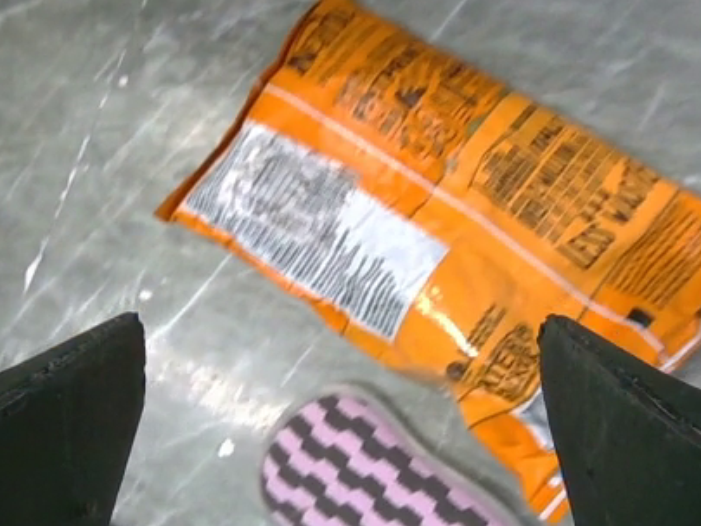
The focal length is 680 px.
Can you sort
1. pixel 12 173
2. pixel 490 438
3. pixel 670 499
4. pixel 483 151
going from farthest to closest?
1. pixel 12 173
2. pixel 483 151
3. pixel 490 438
4. pixel 670 499

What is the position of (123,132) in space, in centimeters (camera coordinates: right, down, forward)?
(-14.7, -8.5, 44.3)

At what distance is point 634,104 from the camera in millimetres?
359

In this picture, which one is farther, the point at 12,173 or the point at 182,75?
the point at 12,173

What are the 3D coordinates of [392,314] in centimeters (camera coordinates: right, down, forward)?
(2.1, 2.6, 34.5)

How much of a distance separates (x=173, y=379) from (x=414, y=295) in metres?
0.168

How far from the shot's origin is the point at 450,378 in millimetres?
332

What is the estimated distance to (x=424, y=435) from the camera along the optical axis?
37.1 cm

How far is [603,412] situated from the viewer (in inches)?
4.26

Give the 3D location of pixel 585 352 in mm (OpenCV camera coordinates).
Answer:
(41, 16, 118)

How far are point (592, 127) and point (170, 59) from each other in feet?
0.872

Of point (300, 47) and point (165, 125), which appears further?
point (165, 125)

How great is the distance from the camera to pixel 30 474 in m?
0.100

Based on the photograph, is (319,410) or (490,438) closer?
(490,438)

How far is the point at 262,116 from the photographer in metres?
0.378

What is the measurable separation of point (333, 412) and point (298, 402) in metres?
0.030

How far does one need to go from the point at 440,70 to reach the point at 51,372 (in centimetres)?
30.0

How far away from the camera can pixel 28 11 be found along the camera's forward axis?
475 millimetres

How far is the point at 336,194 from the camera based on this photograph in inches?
14.51

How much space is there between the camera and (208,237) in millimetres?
419

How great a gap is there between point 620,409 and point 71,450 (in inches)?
3.44

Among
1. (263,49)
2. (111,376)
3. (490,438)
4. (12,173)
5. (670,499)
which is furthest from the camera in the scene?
(12,173)
